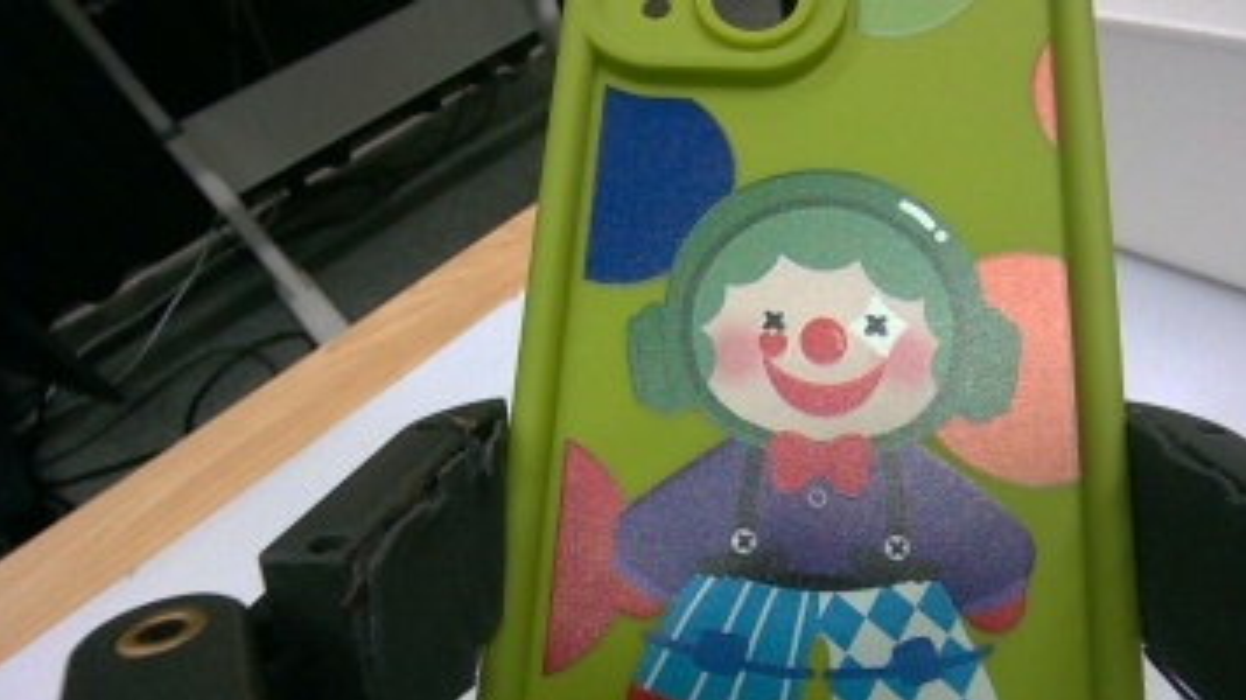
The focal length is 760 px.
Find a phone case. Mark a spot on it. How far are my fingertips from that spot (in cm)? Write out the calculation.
Where the fingertips would meet: pixel (799, 471), depth ≈ 11.4 cm
Phone case: pixel (813, 652), depth ≈ 8.0 cm
Forward = object depth - fingertip depth = 8.0 - 11.4 = -3.4 cm
Right of the fingertips ≈ -0.1 cm
Down from the fingertips ≈ 1.7 cm
Total distance = √(forward² + right² + down²) = √((-3.4)² + (-0.1)² + 1.7²) = 3.8 cm
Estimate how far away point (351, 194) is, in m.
1.863
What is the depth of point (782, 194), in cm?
9.3
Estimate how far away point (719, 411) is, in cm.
8.7
